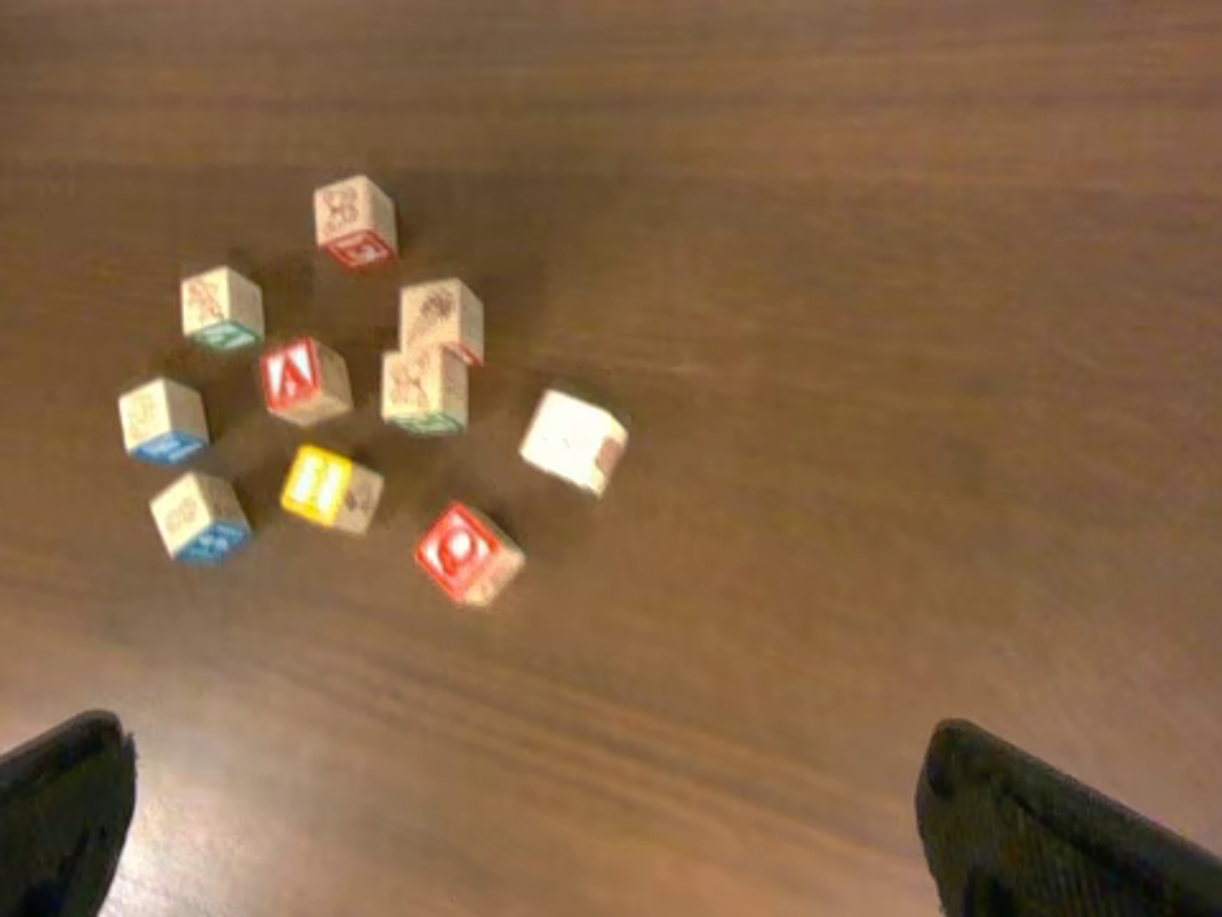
To fit around the pale block located at [164, 419], the fingers should spread 39 mm.
